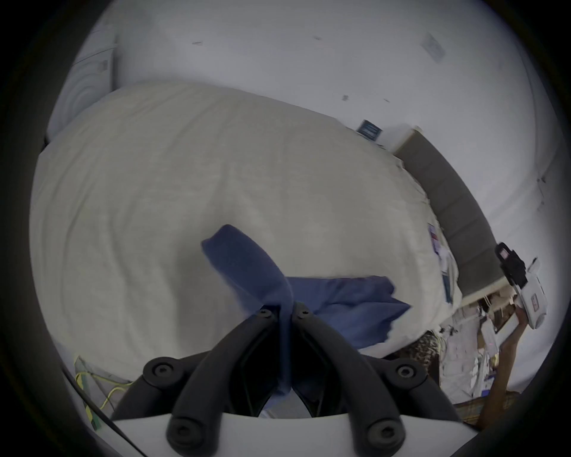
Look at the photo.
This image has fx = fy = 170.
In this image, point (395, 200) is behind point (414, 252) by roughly 11.9 cm.
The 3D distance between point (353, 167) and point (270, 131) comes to 34.8 cm.
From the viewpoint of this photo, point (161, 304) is 18.8 cm away.
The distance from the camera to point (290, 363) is 7.6 cm.
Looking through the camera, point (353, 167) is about 61.0 cm away.
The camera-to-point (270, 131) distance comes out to 51.5 cm.
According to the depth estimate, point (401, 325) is 33.6 cm from the camera.
